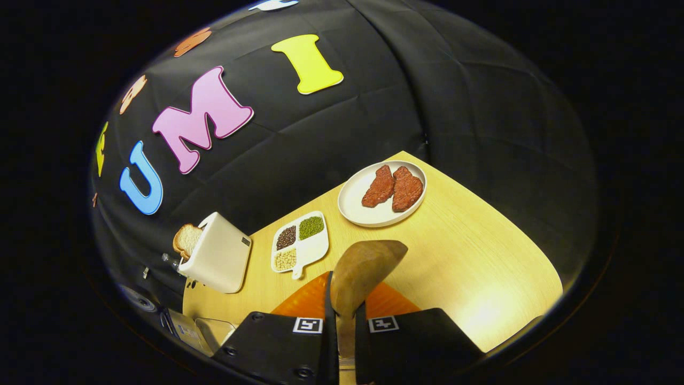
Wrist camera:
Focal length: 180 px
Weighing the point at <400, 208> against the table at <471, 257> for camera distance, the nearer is the table at <471, 257>.
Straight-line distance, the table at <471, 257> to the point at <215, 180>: 717 millimetres.
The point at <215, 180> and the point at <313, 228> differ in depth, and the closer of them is the point at <313, 228>.
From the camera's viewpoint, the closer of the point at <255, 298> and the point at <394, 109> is the point at <255, 298>.
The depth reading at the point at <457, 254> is 200 millimetres.
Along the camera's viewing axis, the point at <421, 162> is 400 millimetres out.
